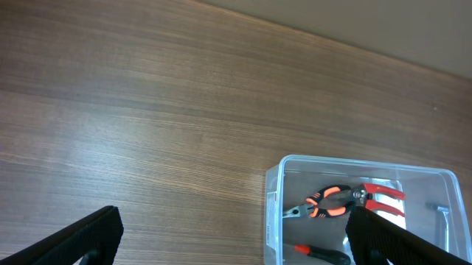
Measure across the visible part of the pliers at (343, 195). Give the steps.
Actual size ≈ 5.1 cm
Opposite edges: (343, 185), (344, 214)
Size in the image = √((344 − 343)² + (214 − 185)²) = 29 px
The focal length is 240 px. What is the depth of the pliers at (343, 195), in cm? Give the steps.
Depth = focal length × actual size / size in the image = 240 × 5.1 / 29 = 42.2 cm
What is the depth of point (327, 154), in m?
0.466
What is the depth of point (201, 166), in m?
0.413
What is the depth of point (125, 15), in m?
0.459
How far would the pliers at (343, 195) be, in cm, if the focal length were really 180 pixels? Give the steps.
Depth = focal length × actual size / size in the image = 180 × 5.1 / 29 = 31.7 cm
